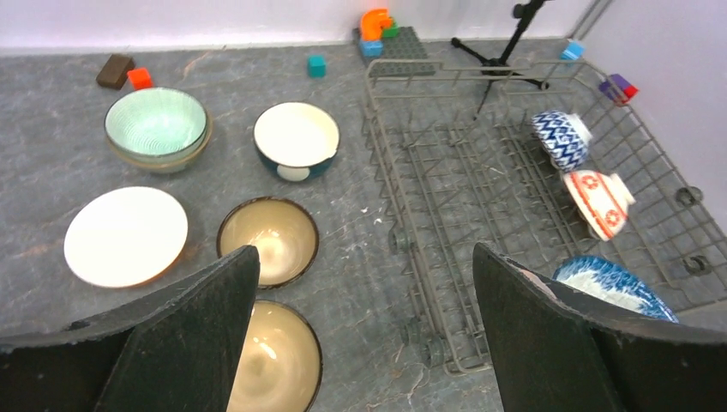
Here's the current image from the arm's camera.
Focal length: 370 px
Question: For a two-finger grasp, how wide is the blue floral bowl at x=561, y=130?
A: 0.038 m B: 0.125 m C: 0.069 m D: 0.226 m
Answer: C

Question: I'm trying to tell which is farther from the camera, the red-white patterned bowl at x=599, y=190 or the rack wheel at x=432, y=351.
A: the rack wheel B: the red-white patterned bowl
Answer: B

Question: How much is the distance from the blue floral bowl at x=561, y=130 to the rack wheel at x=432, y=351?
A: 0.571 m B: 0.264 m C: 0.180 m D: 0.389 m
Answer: D

